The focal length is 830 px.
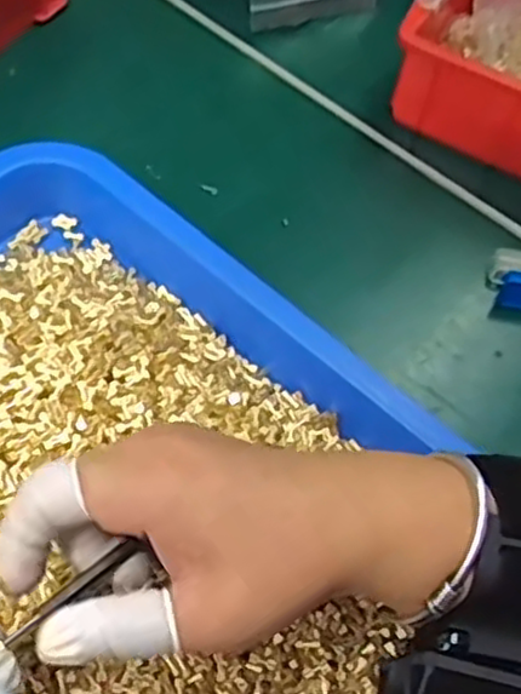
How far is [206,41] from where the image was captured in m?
0.551

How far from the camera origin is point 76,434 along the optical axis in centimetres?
33.5

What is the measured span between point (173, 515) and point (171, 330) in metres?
0.176

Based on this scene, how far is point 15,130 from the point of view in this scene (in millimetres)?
496

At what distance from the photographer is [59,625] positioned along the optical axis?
0.244m

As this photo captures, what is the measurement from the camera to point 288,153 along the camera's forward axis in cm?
50.2

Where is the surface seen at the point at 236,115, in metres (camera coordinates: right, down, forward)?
(-0.015, -0.137, 0.516)

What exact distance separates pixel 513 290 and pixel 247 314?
145 millimetres

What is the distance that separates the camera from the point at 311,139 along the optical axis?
51.0cm

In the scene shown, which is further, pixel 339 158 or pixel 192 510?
pixel 339 158

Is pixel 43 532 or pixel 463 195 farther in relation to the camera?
pixel 463 195

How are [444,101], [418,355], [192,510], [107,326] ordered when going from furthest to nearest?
[444,101], [418,355], [107,326], [192,510]

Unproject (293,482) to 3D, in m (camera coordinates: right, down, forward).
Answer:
(0.011, 0.044, 0.266)

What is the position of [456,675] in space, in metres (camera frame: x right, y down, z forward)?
(0.067, 0.112, 0.275)

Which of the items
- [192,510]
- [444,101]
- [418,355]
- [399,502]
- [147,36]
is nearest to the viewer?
[192,510]

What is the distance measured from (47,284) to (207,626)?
224mm

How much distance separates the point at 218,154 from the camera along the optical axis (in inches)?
19.49

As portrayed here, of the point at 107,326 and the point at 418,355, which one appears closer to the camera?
the point at 107,326

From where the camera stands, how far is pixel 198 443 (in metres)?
0.263

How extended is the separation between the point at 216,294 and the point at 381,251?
105 millimetres

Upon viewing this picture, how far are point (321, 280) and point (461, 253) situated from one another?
0.081 meters

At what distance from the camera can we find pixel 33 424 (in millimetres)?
337

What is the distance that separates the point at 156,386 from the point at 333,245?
0.152 m
